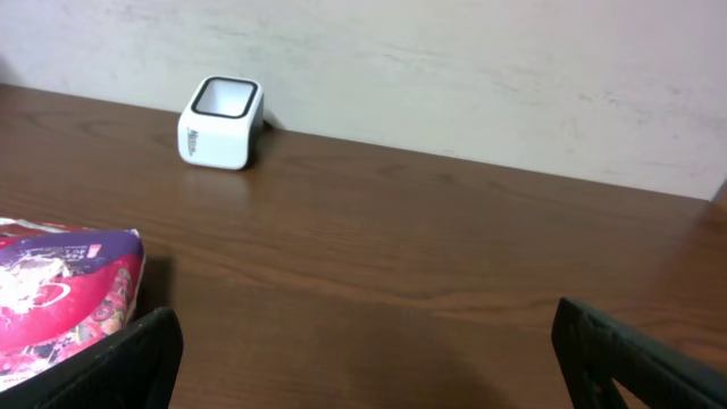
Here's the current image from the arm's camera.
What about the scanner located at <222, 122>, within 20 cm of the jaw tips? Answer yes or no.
no

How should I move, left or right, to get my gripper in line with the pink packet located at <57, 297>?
left

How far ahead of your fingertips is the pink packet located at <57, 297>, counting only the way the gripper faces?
9.4 cm

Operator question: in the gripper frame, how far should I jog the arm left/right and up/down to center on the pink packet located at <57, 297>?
left 17.4 cm; down 6.5 cm

